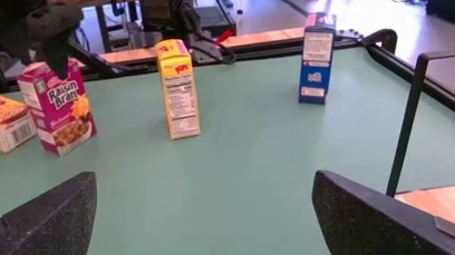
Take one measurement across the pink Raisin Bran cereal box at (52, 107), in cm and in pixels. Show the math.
True size ≈ 7.7 cm
Edge pixels: (32, 113), (87, 98)
Size in the image = √((87 - 32)² + (113 - 98)²) = 57 px
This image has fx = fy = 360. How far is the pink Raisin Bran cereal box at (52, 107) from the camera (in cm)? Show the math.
Distance from the camera = focal length · true size / size in the image = 360 · 7.7 / 57 = 48.6 cm
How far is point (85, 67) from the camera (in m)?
0.749
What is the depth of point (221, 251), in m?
0.364
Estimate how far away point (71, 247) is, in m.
0.086
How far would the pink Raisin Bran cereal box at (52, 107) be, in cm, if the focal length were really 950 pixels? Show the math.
Distance from the camera = focal length · true size / size in the image = 950 · 7.7 / 57 = 128.3 cm
